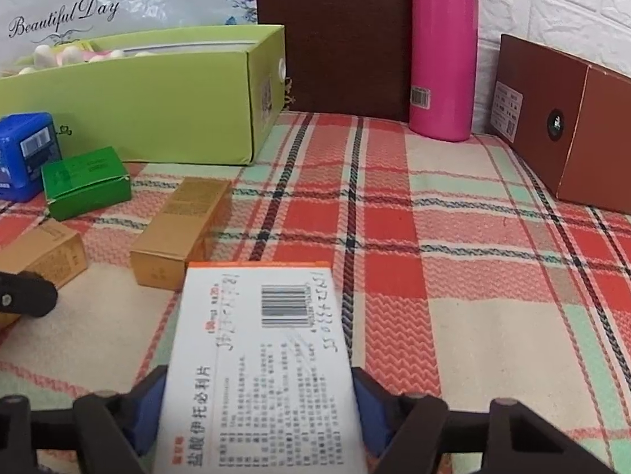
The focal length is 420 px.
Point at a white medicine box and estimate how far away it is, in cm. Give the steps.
Location: (262, 360)
Edges: (166, 381), (352, 380)
Size in the image = sqrt((352 - 166)**2 + (381 - 380)**2) = 186 px
Real size ~ 5.9 cm
Distance from the camera = focal length * real size / size in the image = 420 * 5.9 / 186 = 13.3 cm
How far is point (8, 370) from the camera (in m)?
0.166
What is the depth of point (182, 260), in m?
0.195
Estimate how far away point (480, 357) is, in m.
0.169
